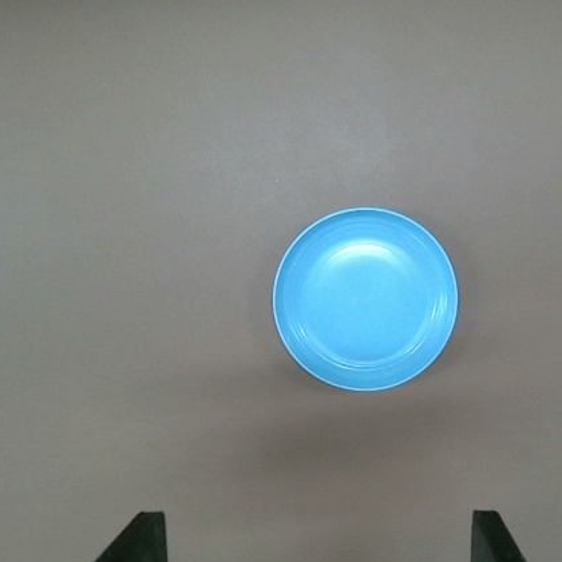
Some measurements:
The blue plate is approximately 19.6cm in width.
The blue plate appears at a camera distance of 57.2cm.
